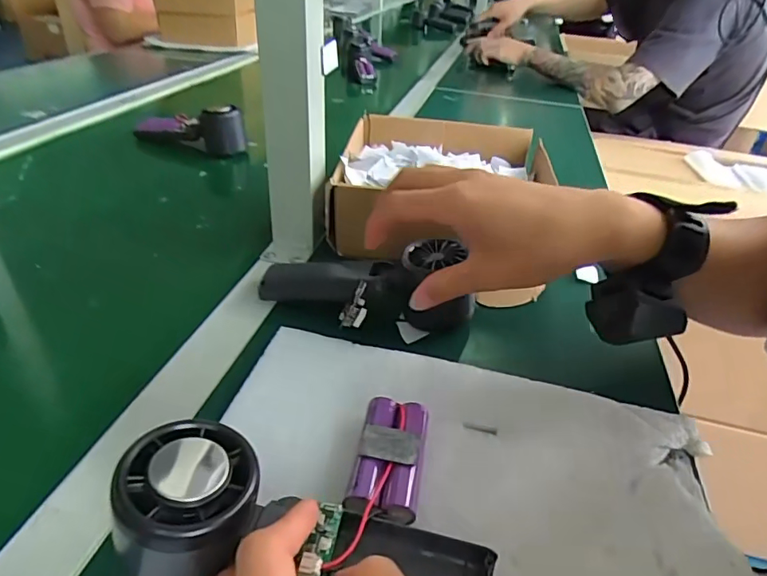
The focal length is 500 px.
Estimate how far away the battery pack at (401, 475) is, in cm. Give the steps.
Opposite edges: (408, 402), (378, 519)
Real span ≈ 6.4 cm
Apparent span = √((408 - 378)² + (519 - 402)²) = 121 px
Distance = focal length × real span / apparent span = 500 × 6.4 / 121 = 26.4 cm
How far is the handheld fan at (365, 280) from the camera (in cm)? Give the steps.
Opposite edges: (258, 287), (465, 257)
Real span ≈ 16.0 cm
Apparent span = √((465 - 258)² + (287 - 257)²) = 209 px
Distance = focal length × real span / apparent span = 500 × 16.0 / 209 = 38.3 cm
